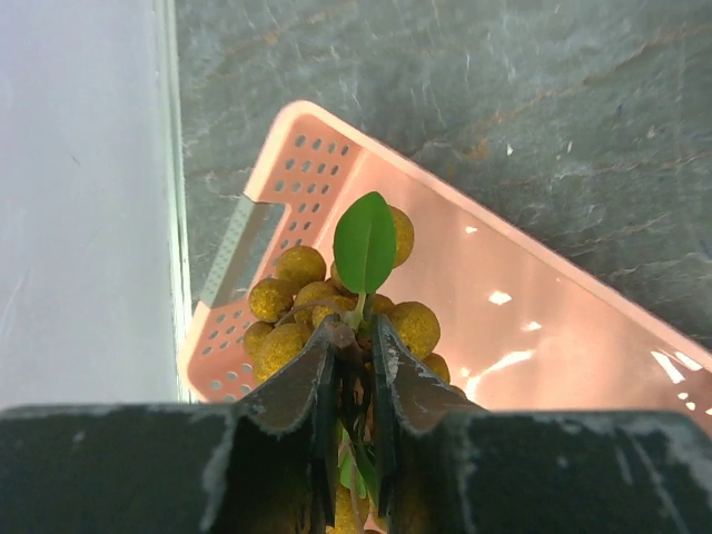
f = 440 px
Prompt: How far is the point at (x=648, y=115) from the point at (x=41, y=61)?
A) 429 mm B) 222 mm
Response: A) 429 mm

Prompt: depth of the point at (x=415, y=292)
A) 579 mm B) 300 mm
Response: B) 300 mm

Prompt: What depth does the camera see the point at (x=462, y=180) at?
A) 417 mm B) 276 mm
Response: B) 276 mm

Prompt: is the point at (x=115, y=378) further away than 500 mm from cam
A) No B) Yes
Response: A) No

